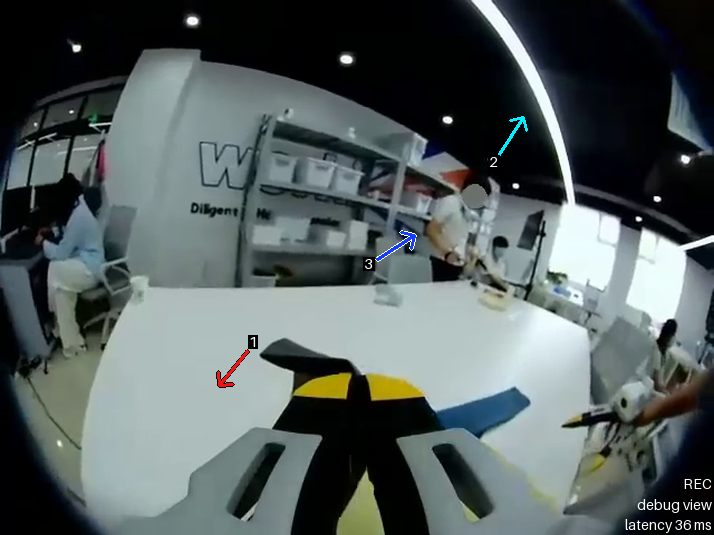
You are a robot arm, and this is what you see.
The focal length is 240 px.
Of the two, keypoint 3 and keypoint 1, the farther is keypoint 3.
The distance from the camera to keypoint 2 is 2.39m.
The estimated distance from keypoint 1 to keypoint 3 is 3.66m.
